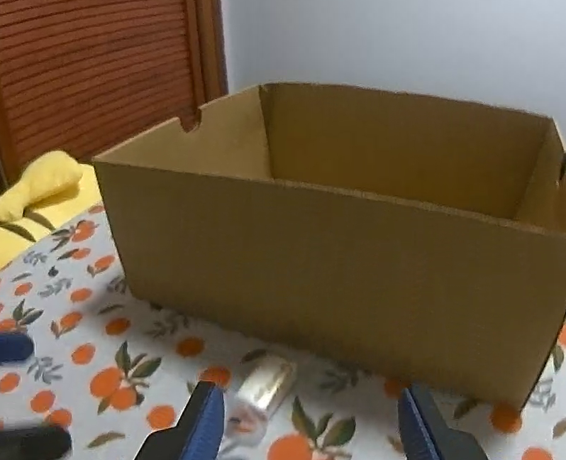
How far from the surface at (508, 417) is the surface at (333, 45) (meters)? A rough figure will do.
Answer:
I'd say 2.09 meters.
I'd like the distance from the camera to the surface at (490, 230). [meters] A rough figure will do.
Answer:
0.17 meters from the camera.
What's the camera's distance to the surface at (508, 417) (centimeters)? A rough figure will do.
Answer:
Roughly 21 centimeters.
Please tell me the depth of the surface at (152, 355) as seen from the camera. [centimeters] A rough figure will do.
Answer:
It's about 28 centimeters away.
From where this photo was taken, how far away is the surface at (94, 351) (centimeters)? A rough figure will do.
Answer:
Somewhere near 29 centimeters.
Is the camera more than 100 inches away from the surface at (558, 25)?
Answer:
no
